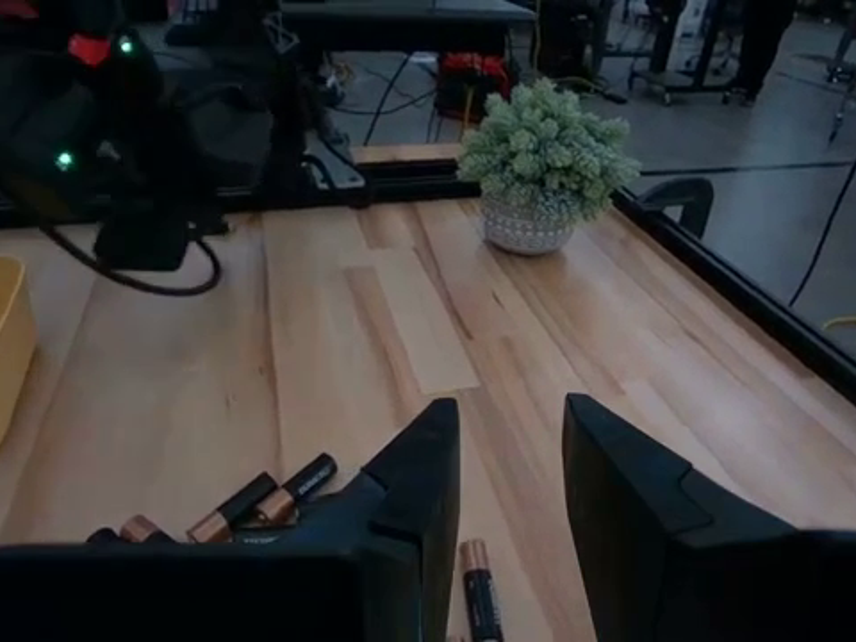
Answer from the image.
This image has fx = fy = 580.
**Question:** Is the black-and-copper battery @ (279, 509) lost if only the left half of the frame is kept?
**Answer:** No

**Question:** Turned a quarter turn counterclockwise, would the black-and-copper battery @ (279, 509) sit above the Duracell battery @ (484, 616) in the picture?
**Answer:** No

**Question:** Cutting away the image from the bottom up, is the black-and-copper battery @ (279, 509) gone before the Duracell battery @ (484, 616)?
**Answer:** No

